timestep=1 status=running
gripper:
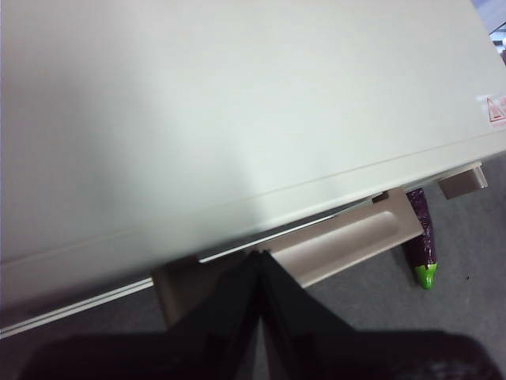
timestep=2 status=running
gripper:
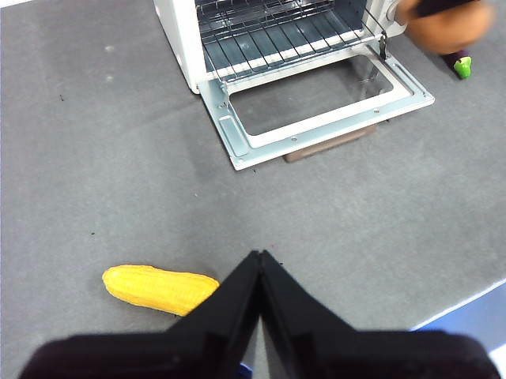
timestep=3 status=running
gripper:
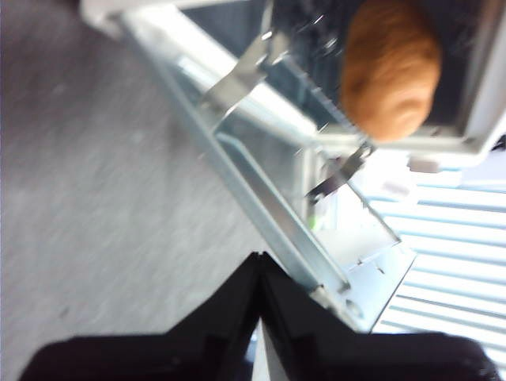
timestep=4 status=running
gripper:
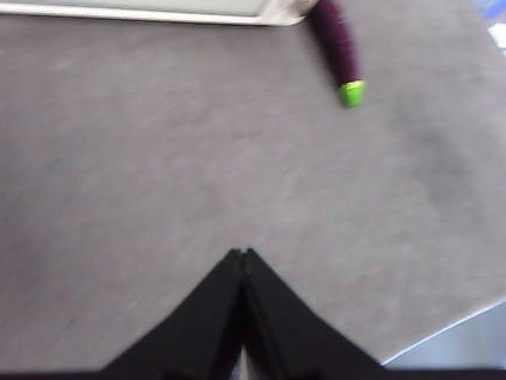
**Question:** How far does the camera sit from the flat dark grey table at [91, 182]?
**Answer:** approximately 0.454 meters

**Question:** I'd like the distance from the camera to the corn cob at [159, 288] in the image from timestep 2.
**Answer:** approximately 0.372 meters

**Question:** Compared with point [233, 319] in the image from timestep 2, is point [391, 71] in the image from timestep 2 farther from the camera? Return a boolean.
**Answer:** true

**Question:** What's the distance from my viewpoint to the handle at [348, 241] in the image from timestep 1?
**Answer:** approximately 0.161 meters

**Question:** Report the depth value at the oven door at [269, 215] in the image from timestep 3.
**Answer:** approximately 0.128 meters

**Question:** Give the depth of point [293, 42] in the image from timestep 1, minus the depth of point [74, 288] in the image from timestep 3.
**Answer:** -0.032 meters

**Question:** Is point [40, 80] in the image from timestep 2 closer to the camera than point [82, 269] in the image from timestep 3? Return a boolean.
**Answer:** false

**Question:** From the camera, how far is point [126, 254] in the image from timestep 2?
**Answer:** approximately 0.434 meters

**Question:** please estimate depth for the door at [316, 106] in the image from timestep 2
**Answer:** approximately 0.546 meters

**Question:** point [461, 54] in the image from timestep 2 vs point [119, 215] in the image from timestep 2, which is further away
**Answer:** point [461, 54] in the image from timestep 2

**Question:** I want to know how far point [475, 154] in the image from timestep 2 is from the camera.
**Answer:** approximately 0.498 meters

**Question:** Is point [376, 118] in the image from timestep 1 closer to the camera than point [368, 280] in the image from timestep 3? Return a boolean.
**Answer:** true

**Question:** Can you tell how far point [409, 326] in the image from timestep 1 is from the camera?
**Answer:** approximately 0.402 meters

